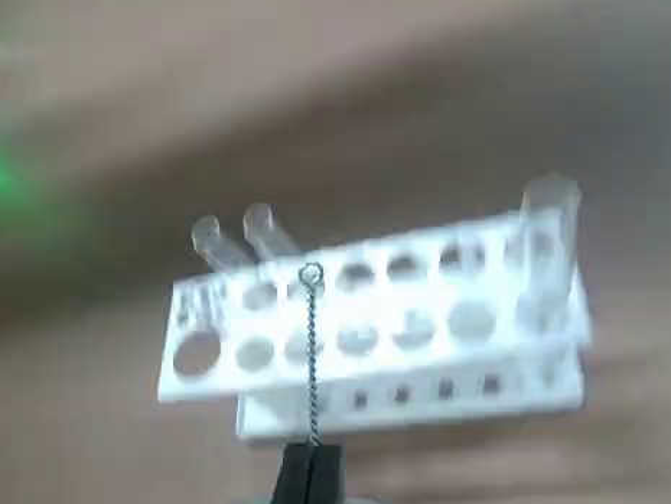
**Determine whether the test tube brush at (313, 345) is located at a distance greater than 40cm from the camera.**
no

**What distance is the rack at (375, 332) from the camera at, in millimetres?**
257mm

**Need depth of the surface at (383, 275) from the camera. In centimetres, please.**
28.2cm

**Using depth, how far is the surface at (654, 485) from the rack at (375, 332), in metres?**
0.170m

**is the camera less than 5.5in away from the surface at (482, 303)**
no

